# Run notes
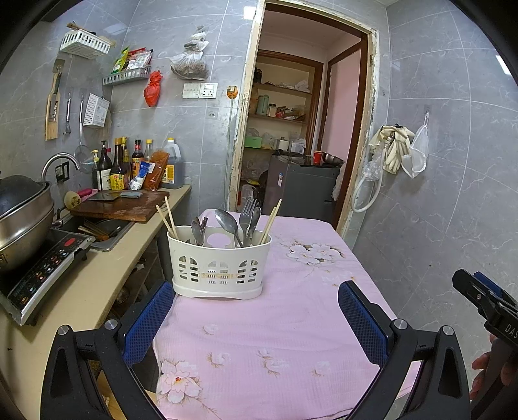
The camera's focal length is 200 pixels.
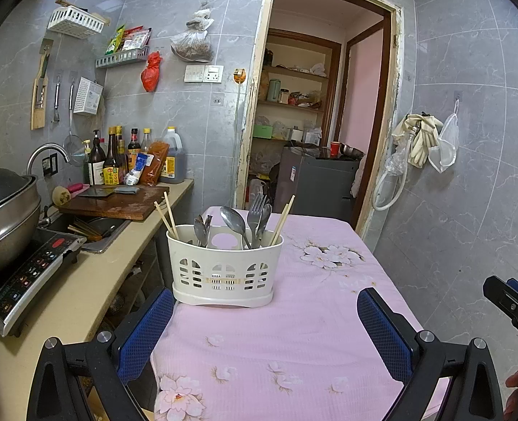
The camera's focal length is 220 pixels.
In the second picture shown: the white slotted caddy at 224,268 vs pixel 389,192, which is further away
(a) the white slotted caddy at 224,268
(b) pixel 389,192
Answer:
(b) pixel 389,192
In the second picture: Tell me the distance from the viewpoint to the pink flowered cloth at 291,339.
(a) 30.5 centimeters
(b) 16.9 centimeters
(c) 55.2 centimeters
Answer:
(a) 30.5 centimeters
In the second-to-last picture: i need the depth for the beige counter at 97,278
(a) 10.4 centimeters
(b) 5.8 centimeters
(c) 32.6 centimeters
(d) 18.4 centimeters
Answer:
(c) 32.6 centimeters
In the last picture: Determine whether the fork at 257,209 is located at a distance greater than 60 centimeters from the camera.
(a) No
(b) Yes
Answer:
(a) No
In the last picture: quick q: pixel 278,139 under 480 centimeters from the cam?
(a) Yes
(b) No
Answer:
(a) Yes
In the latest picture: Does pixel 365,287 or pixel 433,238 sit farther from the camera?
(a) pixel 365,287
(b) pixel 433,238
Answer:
(b) pixel 433,238
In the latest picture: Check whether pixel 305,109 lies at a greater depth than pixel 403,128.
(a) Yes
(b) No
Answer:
(a) Yes
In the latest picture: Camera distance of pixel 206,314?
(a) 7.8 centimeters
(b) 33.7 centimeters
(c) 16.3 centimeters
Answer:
(b) 33.7 centimeters
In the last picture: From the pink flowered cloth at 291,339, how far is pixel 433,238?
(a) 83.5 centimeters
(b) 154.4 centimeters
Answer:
(a) 83.5 centimeters
